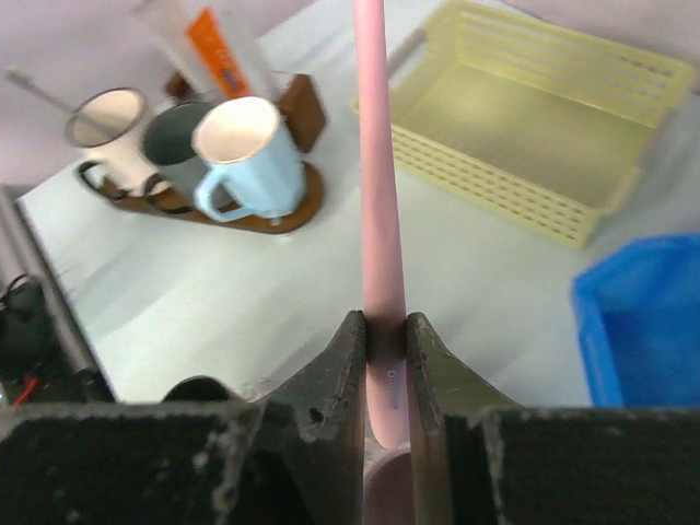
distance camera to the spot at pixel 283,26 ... 75.4 cm
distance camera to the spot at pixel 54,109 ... 70.1 cm
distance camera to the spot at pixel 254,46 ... 53.0 cm
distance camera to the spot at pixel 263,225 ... 53.4 cm
